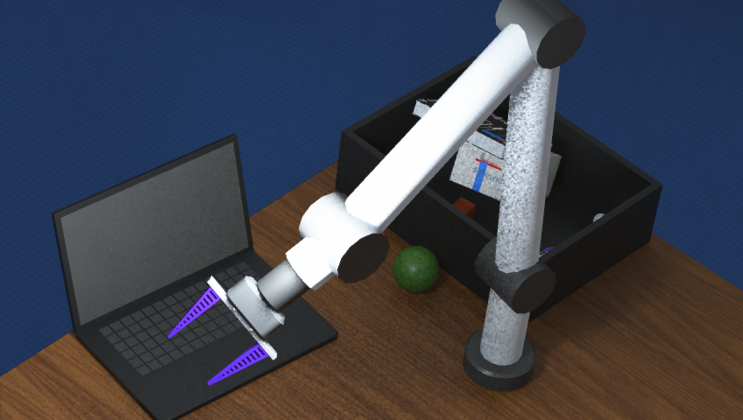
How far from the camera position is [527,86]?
317.8 cm

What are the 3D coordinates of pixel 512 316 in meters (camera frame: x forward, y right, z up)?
(3.483, 0.200, -0.151)

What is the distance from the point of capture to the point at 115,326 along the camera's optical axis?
3.565 metres

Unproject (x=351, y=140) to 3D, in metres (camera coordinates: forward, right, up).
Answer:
(3.764, -0.030, 0.107)

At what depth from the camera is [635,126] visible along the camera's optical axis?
17.219 feet

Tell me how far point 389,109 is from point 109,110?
4.673ft

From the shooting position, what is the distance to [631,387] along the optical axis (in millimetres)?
3592

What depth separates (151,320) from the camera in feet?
11.754

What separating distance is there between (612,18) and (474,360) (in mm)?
2112

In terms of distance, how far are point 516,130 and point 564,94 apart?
2082 millimetres

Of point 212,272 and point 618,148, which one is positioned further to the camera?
point 618,148

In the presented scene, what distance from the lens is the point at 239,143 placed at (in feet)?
16.679

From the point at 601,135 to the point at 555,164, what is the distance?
1.390 metres

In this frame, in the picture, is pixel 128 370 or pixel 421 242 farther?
pixel 421 242

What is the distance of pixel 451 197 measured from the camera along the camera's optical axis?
3859 mm

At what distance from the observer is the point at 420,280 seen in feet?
11.982

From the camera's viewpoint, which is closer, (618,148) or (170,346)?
(170,346)

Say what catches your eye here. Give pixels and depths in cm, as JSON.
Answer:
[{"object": "laptop", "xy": [160, 272], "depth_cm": 361.3}]
